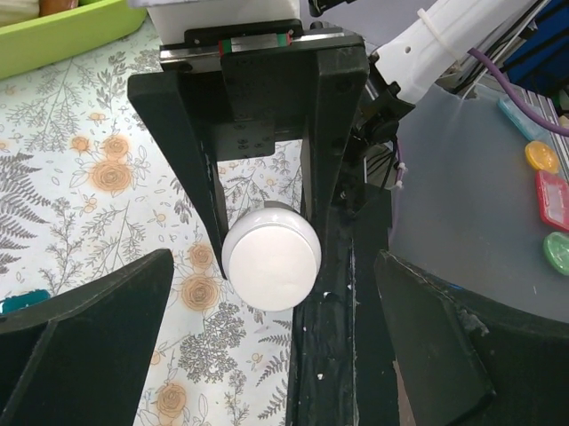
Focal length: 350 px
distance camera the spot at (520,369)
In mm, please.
approximately 62 millimetres
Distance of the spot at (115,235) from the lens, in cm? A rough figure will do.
approximately 38 centimetres
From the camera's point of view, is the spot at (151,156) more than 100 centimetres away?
no
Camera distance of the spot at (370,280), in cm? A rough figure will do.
approximately 45 centimetres
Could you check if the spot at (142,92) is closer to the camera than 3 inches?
no
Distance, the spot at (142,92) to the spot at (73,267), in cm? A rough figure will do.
approximately 28 centimetres
